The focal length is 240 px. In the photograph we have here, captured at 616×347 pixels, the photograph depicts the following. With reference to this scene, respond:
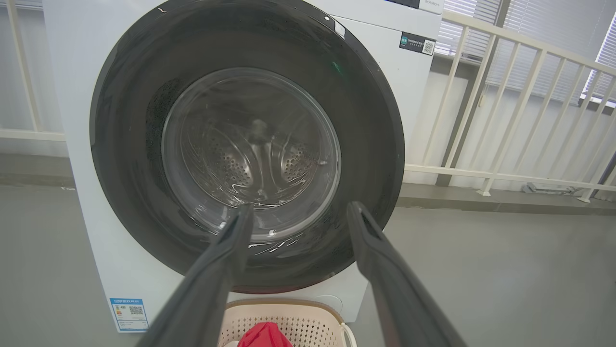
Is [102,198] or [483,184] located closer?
[102,198]

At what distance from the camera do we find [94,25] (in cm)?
31.4

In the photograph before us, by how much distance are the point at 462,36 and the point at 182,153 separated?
1.600 meters

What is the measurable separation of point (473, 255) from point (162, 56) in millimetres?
1328

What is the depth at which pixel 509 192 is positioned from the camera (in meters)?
1.767

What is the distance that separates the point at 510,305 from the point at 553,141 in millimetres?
1588

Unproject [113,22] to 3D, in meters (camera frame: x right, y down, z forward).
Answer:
(-0.279, -0.212, 0.316)

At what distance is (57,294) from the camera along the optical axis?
0.608m

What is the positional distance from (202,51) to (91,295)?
0.751 metres

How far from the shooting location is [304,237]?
473 millimetres

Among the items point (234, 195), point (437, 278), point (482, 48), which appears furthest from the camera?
point (482, 48)

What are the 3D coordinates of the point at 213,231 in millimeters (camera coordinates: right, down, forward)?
(-182, 118, 451)

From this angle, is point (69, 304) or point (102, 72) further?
point (69, 304)

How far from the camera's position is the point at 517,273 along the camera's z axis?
95.4cm

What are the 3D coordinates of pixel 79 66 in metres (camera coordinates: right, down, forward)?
(-0.342, -0.155, 0.329)

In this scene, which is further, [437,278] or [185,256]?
[437,278]

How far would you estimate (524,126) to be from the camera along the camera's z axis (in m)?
1.594

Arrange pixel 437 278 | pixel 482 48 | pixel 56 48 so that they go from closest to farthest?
pixel 56 48, pixel 437 278, pixel 482 48

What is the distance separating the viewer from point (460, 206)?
1560 millimetres

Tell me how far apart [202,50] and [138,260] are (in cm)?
42.4

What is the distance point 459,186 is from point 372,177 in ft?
5.710

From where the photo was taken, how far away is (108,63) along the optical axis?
0.316 m

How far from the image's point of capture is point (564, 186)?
6.029 ft
